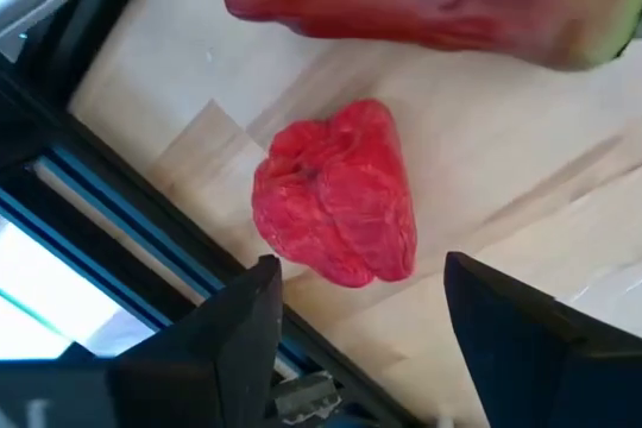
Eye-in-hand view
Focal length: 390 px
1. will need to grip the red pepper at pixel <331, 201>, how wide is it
5.4 centimetres
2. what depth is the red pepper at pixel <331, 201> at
12.5 centimetres
